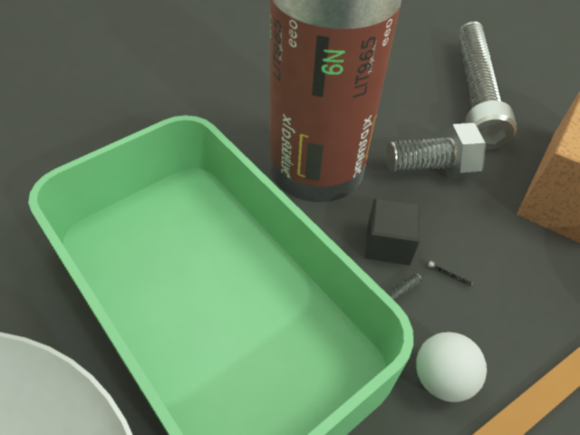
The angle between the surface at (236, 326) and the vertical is 90°.
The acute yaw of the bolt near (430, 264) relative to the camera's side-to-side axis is 31°.
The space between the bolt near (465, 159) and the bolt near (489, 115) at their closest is 4 millimetres.
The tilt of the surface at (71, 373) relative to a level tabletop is 77°.
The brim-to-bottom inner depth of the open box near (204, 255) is 40 millimetres.
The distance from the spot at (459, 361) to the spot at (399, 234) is 74 millimetres.
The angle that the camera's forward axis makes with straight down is 38°.
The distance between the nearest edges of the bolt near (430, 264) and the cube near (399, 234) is 9 millimetres.
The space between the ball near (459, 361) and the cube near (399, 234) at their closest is 49 millimetres.
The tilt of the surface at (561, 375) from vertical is 90°.
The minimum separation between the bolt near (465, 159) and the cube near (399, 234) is 36 millimetres.
